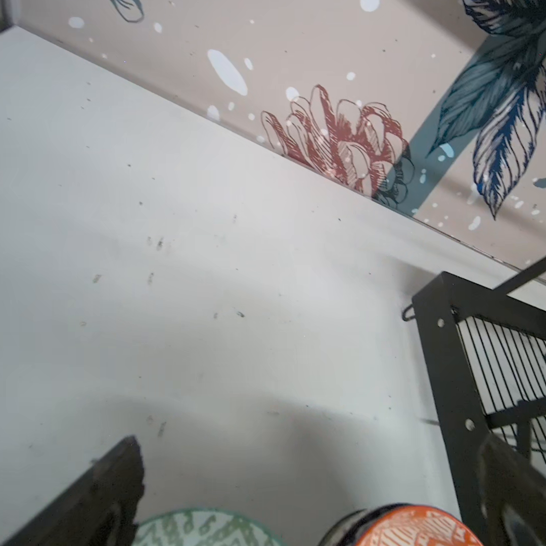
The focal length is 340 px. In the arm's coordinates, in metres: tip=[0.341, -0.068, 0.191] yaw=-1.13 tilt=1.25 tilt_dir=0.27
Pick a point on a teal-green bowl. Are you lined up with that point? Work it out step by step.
Teal-green bowl: at (202, 542)
Spot straight below the gripper: (218, 501)
Gap right in the image ≈ -0.004 m
Gap up in the image ≈ -0.014 m
Image right, in the arm's axes = (cos(yaw), sin(yaw)) = (cos(-1.13), sin(-1.13)) = (0.427, -0.904)
Image up, in the arm's axes = (-sin(yaw), cos(yaw)) = (0.904, 0.427)
Move = gap right × image right + gap up × image up = -0.004 × (0.427, -0.904) + (-0.014) × (0.904, 0.427) = (-0.014, -0.002) m
Goal = tip + move = (0.341, -0.068) + (-0.014, -0.002) = (0.327, -0.070) m
Length of the move = √((-0.014)² + (-0.002)²) = 0.014 m
Lined up (within 0.02 m)? 0.014 < 0.02, so yes
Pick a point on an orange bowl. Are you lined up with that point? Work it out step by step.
Orange bowl: at (413, 539)
Spot straight below the gripper: (218, 501)
Gap right in the image ≈ 0.098 m
Gap up in the image ≈ -0.010 m
Image right, in the arm's axes = (cos(yaw), sin(yaw)) = (cos(-1.13), sin(-1.13)) = (0.427, -0.904)
Image up, in the arm's axes = (-sin(yaw), cos(yaw)) = (0.904, 0.427)
Move = gap right × image right + gap up × image up = 0.098 × (0.427, -0.904) + (-0.010) × (0.904, 0.427) = (0.033, -0.093) m
Goal = tip + move = (0.341, -0.068) + (0.033, -0.093) = (0.374, -0.161) m
Length of the move = √(0.033² + (-0.093)²) = 0.099 m
Lined up (within 0.02 m)? 0.099 ≥ 0.02, so no
